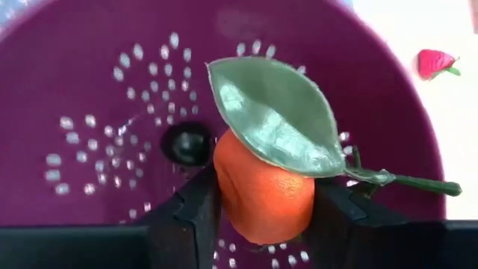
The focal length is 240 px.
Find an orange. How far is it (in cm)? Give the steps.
Pixel: (267, 193)
Endpoints: (216, 171), (307, 225)
Apparent span = √((307 − 216)² + (225 − 171)²) = 106 px
True span ≈ 3.6 cm
Distance = focal length × true span ÷ apparent span = 240 × 3.6 ÷ 106 = 8.2 cm
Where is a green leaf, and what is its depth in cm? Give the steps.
Pixel: (271, 101)
Endpoints: (261, 58), (290, 171)
Apparent span = √((290 − 261)² + (171 − 58)²) = 117 px
True span ≈ 3.6 cm
Distance = focal length × true span ÷ apparent span = 240 × 3.6 ÷ 117 = 7.4 cm
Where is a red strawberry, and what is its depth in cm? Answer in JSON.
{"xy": [435, 60], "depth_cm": 26.6}
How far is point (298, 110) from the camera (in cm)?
7.5
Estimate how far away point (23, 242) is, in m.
0.035
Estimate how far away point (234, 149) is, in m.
0.083
